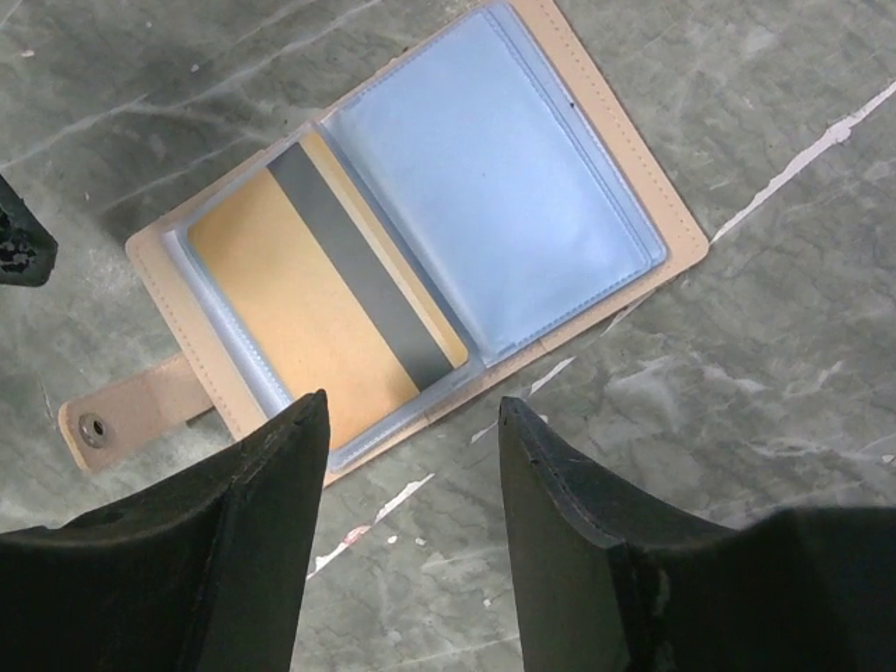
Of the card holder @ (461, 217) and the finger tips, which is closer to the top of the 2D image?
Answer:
The card holder @ (461, 217)
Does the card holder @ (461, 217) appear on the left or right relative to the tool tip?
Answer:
Right
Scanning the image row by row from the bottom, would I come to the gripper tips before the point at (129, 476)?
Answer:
No
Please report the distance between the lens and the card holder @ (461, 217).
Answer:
18.6 cm
